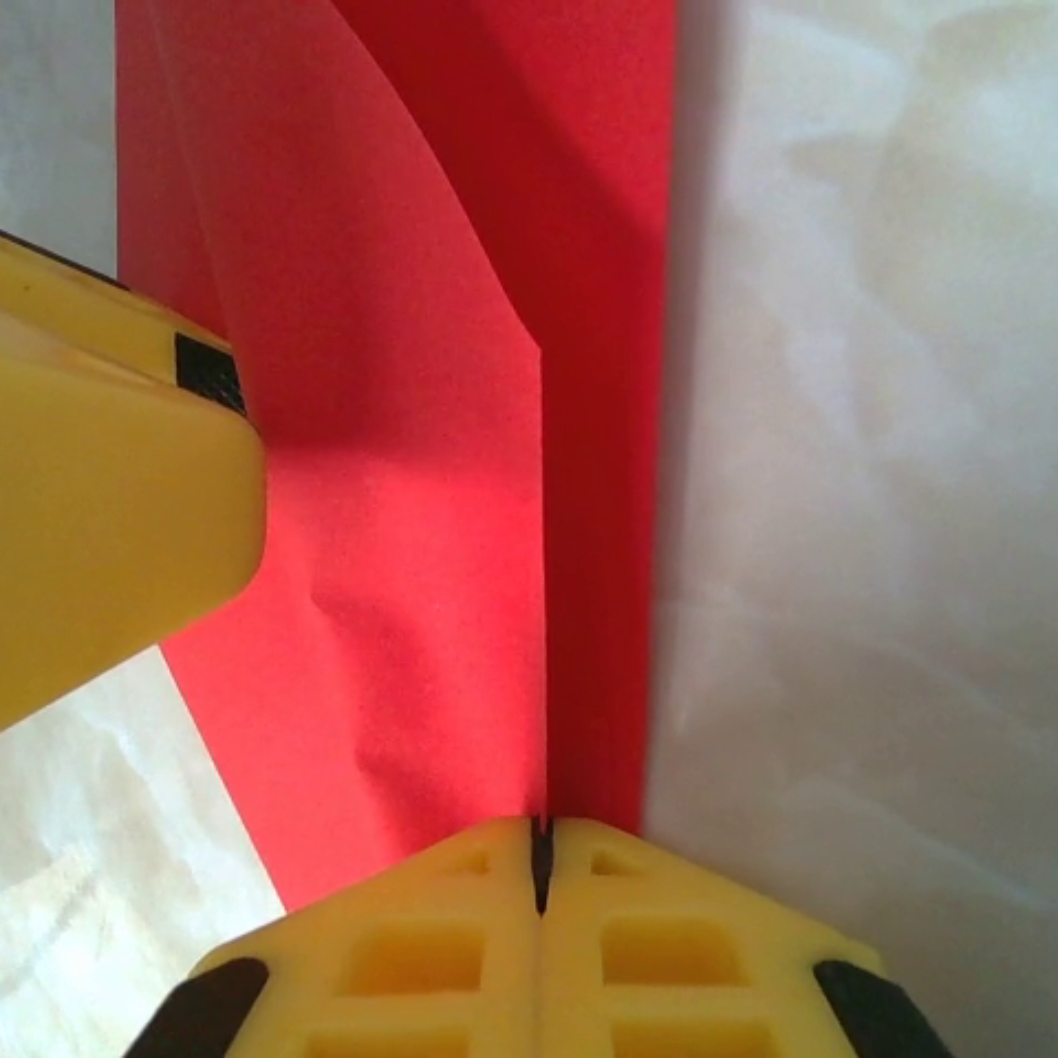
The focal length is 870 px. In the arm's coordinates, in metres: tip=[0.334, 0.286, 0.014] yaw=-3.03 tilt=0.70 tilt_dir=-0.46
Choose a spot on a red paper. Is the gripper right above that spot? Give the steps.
Red paper: pixel (415, 192)
Going straight down, the gripper lands at: (563, 854)
Offset right in the image ≈ -0.014 m
Offset up in the image ≈ 0.072 m
Image right, in the arm's axes = (cos(yaw), sin(yaw)) = (cos(-3.03), sin(-3.03)) = (-0.994, -0.111)
Image up, in the arm's axes = (-sin(yaw), cos(yaw)) = (0.111, -0.994)
Move = offset right × image right + offset up × image up = -0.014 × (-0.994, -0.111) + 0.072 × (0.111, -0.994) = (0.022, -0.070) m
Goal = tip + move = (0.334, 0.286) + (0.022, -0.070) = (0.356, 0.216) m
Distance to move = √(0.022² + (-0.070)²) = 0.073 m
Lined up (within 0.02 m)? 0.073 ≥ 0.02, so no
